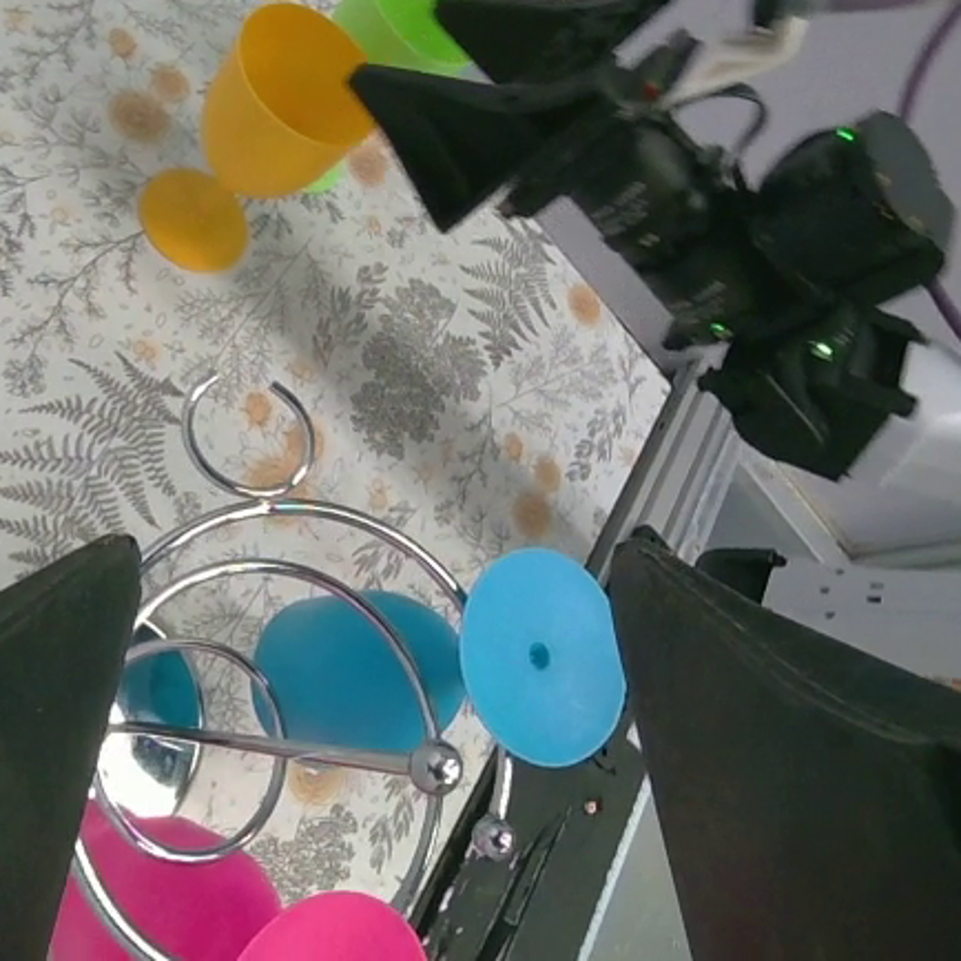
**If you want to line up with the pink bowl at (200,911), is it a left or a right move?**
Left

